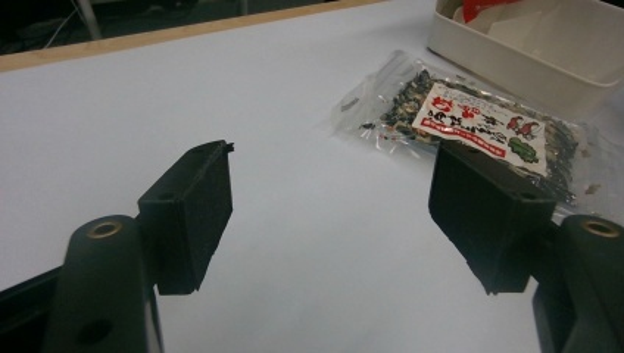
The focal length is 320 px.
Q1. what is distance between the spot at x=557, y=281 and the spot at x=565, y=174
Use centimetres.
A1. 27.4

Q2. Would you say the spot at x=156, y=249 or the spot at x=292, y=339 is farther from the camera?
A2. spot at x=292, y=339

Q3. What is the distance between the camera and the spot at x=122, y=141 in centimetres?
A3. 25.8

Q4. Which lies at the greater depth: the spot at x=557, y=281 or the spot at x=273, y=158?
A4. spot at x=273, y=158

